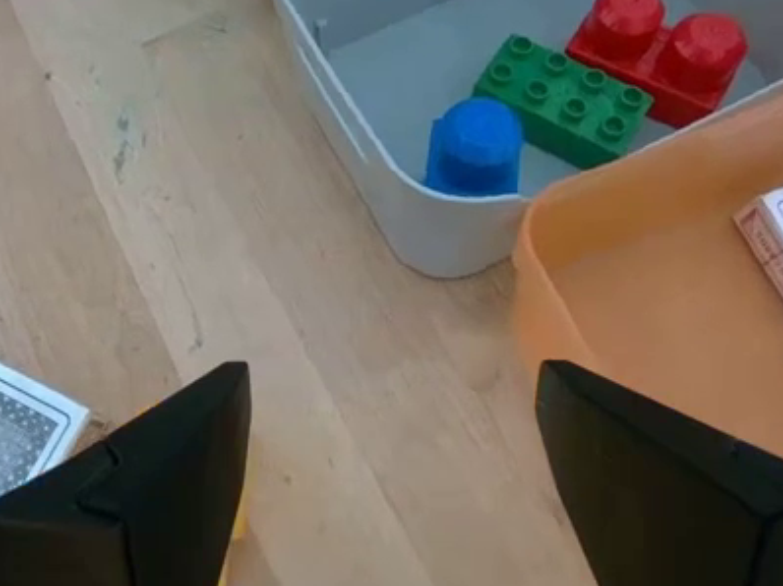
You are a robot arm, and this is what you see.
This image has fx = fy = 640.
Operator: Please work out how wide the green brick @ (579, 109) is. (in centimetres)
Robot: 3.7
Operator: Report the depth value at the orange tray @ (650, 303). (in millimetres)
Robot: 237
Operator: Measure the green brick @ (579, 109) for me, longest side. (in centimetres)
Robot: 6.3
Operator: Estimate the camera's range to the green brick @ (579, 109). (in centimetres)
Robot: 24.8
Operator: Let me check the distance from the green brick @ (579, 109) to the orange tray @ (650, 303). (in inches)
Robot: 3.2
